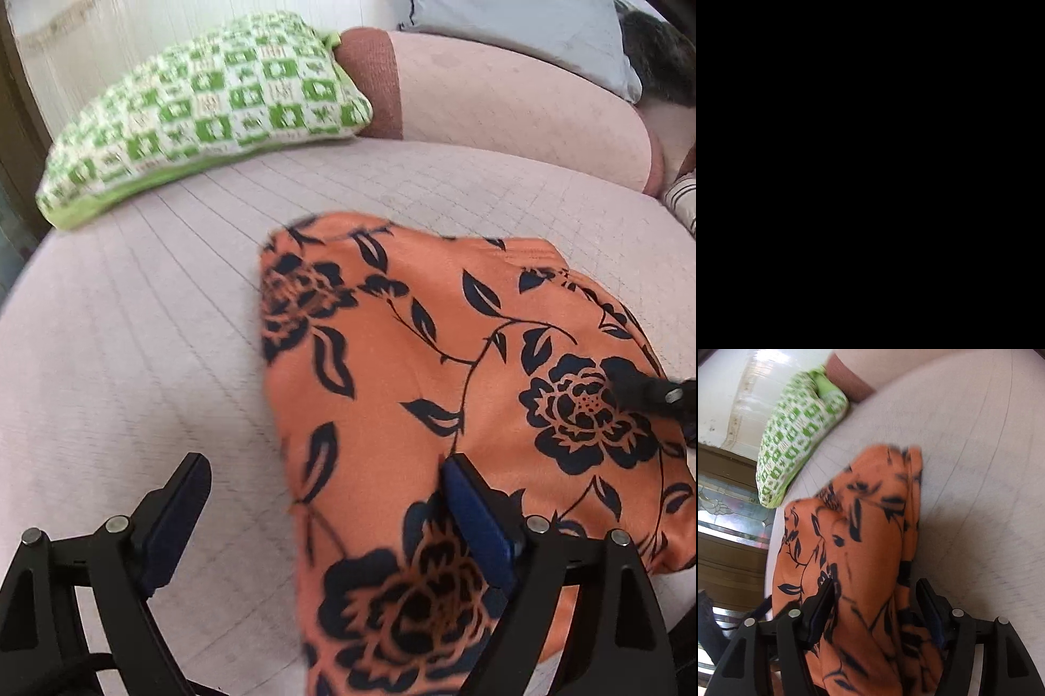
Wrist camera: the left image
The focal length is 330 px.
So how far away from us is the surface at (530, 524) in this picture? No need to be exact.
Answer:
0.07 metres from the camera.
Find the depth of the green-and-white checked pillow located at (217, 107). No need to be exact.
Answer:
About 0.31 metres.
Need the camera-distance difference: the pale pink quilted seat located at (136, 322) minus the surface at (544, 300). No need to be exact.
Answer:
It's 0.07 metres deeper.
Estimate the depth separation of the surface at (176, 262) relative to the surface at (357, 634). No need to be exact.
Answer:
Around 0.20 metres deeper.
